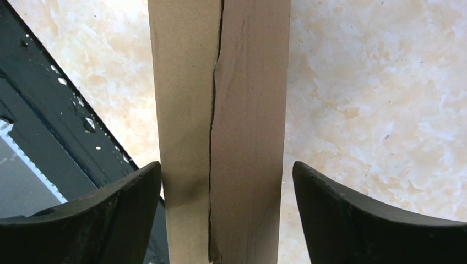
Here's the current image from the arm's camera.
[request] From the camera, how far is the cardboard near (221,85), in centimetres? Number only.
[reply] 10.5
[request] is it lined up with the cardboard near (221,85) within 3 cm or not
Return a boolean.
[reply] false
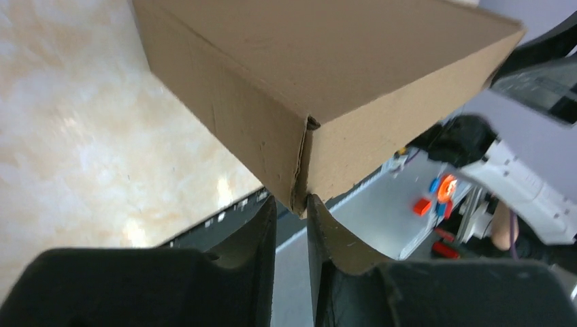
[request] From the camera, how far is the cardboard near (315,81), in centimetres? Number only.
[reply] 13.4
